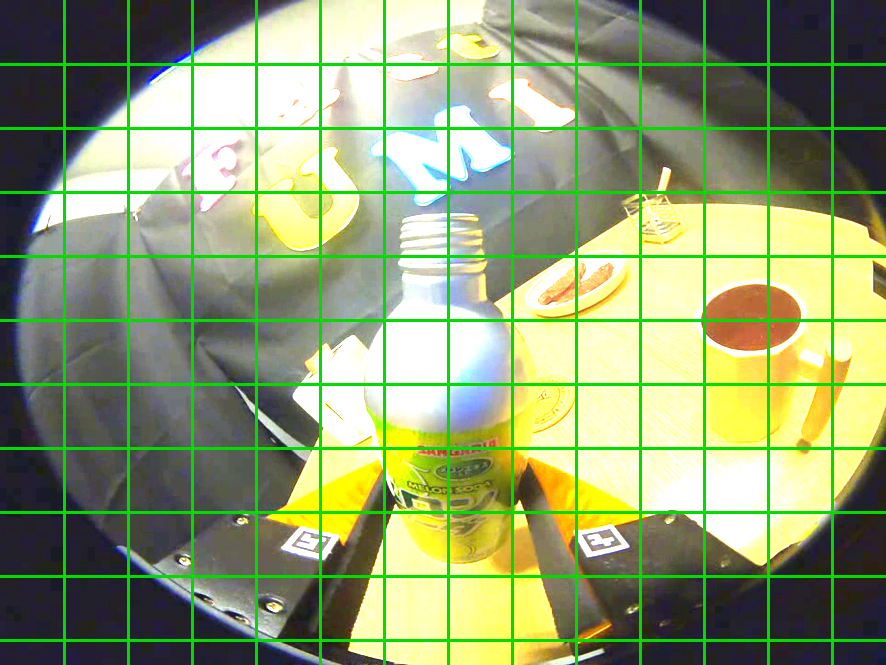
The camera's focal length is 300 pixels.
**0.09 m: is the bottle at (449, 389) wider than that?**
No.

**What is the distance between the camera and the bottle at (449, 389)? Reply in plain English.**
0.083 m.

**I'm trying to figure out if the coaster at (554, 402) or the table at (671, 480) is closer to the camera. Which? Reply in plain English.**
The table is closer to the camera.

